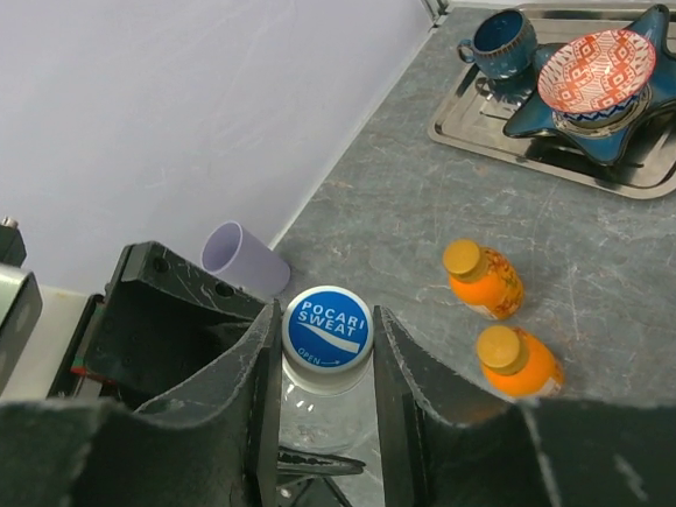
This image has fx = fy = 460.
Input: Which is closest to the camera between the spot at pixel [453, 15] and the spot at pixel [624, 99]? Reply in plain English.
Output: Comparing the spot at pixel [453, 15] and the spot at pixel [624, 99], the smaller distance from the camera belongs to the spot at pixel [624, 99].
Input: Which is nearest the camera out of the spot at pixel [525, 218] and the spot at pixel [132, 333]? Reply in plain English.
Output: Of the spot at pixel [132, 333] and the spot at pixel [525, 218], the one nearer the lens is the spot at pixel [132, 333].
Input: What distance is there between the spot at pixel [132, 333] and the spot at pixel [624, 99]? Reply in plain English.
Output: The 3D distance between the spot at pixel [132, 333] and the spot at pixel [624, 99] comes to 525 millimetres.
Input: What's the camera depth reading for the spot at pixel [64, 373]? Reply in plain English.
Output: The scene depth at the spot at pixel [64, 373] is 185 millimetres.
